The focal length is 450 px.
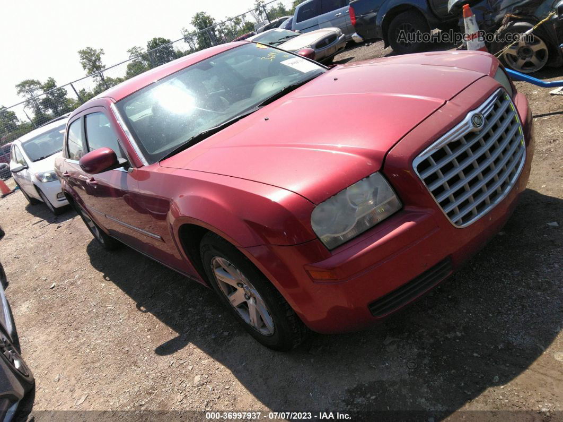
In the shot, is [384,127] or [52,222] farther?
[52,222]

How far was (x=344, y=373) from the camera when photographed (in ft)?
7.85

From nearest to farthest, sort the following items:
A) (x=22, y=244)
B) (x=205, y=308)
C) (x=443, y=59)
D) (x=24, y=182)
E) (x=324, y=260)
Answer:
1. (x=324, y=260)
2. (x=443, y=59)
3. (x=205, y=308)
4. (x=22, y=244)
5. (x=24, y=182)

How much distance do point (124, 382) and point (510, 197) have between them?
2.71m

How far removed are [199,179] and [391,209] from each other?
3.49 ft

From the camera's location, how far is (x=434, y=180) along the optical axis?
2.04m

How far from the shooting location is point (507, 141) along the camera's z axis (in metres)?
2.36

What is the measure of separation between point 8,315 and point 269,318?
308 centimetres

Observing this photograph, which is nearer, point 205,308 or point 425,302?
point 425,302

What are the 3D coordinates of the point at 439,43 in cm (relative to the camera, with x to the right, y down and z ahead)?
(304, -321, 858)

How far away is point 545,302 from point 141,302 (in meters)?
3.22

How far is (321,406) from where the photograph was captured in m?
2.24

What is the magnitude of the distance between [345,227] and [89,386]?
2377 millimetres

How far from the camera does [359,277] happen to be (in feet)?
6.50

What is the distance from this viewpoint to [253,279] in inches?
91.4

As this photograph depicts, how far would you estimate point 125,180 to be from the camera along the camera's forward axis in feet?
10.8

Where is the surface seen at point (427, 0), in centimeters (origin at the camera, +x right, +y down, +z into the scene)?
(238, -344, 732)

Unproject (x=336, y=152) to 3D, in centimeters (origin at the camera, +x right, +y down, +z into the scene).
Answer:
(26, -28, 213)

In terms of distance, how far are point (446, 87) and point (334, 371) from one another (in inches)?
65.1

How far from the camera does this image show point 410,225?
201cm

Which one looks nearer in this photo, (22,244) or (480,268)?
(480,268)

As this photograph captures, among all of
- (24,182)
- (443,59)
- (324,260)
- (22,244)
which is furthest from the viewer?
(24,182)

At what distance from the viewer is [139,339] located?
3.54 metres
